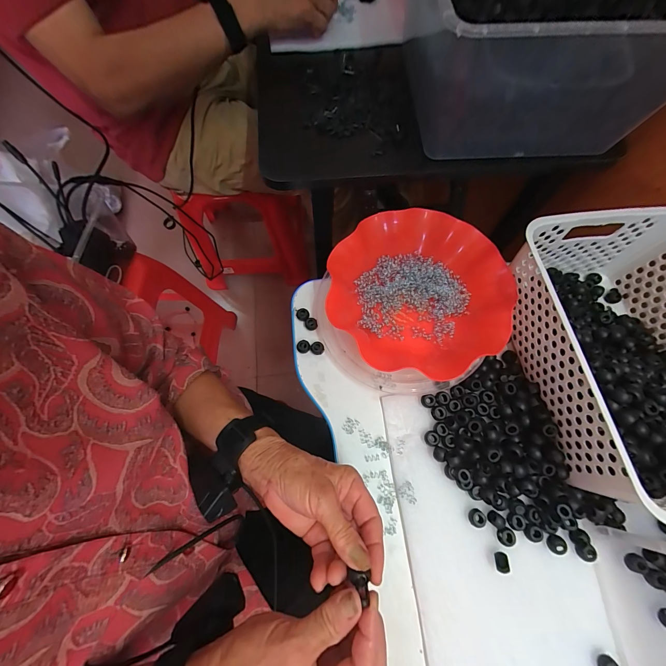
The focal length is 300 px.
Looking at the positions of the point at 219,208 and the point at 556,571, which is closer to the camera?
the point at 556,571

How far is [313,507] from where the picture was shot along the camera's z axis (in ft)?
0.834

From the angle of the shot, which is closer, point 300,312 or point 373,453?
point 373,453

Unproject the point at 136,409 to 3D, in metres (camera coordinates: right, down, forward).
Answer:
(-0.163, 0.064, 0.246)

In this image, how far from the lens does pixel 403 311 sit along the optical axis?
416 millimetres

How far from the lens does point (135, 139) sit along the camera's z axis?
0.591 meters

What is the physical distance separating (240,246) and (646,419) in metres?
1.360

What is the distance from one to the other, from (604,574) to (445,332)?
0.299 metres

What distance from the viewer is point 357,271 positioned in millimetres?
413

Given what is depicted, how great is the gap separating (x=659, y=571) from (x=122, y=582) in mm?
504

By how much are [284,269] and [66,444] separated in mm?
922

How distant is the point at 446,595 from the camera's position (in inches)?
11.96

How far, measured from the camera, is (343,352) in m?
0.402

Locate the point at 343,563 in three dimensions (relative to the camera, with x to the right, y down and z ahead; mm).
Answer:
(9, 189, 243)

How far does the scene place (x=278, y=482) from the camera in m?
0.272

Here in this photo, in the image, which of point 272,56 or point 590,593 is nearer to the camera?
point 590,593

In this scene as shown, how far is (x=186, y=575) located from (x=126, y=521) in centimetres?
11.2

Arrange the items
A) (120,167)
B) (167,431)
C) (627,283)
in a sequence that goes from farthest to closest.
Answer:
(120,167)
(627,283)
(167,431)

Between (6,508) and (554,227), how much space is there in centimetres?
52.4

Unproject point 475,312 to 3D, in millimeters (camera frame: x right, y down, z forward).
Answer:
(187, -28, 390)

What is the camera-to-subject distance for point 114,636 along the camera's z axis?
0.884 ft

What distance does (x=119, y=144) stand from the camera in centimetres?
62.3

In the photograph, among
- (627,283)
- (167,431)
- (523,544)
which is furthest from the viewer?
(627,283)
